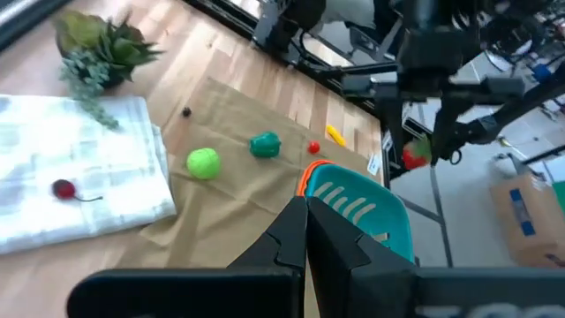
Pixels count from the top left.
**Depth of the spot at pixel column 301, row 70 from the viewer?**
The camera is 73.7 cm from the spot at pixel column 301, row 70.

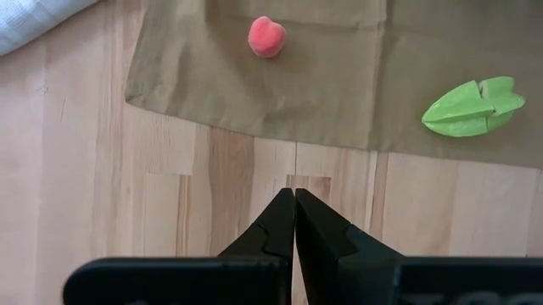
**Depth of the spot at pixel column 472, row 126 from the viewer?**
The camera is 24.4 cm from the spot at pixel column 472, row 126.

